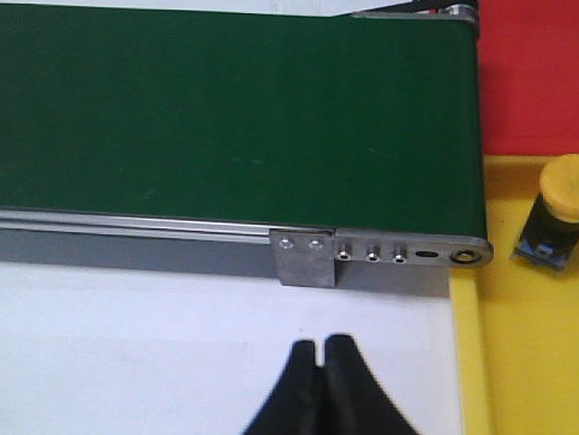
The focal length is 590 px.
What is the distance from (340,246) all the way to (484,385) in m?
0.102

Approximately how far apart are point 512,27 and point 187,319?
1.060 ft

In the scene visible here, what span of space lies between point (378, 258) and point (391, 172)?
47mm

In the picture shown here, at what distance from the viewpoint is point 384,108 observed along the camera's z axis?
33.3 centimetres

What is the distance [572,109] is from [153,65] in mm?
284

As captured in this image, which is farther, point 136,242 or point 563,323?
point 136,242

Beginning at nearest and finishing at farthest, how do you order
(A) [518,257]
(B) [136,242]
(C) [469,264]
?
(C) [469,264] → (A) [518,257] → (B) [136,242]

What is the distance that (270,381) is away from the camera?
33.5 cm

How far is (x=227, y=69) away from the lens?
0.354 m

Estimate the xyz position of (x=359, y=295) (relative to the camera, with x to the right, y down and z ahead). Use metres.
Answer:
(0.043, 0.047, 0.356)

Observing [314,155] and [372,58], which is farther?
[372,58]

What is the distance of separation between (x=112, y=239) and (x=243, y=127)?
120mm

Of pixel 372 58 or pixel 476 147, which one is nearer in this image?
pixel 476 147

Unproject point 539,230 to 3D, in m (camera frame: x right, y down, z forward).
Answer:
(0.139, 0.007, 0.324)

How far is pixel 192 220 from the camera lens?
0.309 metres

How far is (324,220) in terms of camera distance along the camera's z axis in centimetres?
30.2

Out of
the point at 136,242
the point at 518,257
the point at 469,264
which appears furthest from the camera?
the point at 136,242

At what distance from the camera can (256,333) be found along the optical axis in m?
0.349

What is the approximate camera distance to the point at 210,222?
308 mm

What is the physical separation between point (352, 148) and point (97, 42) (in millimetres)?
173

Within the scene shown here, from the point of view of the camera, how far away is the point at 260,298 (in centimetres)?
36.0

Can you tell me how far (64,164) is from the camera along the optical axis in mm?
330

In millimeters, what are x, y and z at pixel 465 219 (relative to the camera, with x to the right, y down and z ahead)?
(89, 1, 296)
